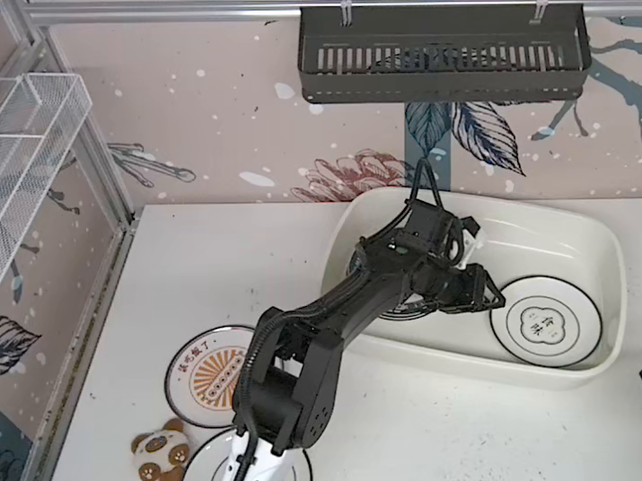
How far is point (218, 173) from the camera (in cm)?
121.8
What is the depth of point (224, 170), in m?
1.210
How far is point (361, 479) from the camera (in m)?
0.905
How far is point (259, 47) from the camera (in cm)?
101.8
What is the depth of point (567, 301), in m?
1.085
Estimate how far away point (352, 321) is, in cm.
71.6
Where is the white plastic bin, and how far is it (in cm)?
(514, 231), 114.8 cm
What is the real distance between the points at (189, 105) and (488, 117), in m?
0.510
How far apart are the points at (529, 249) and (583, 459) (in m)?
0.387
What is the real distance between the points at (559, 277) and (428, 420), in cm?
34.8
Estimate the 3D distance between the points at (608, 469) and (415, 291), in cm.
37.0
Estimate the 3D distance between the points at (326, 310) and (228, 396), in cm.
37.5
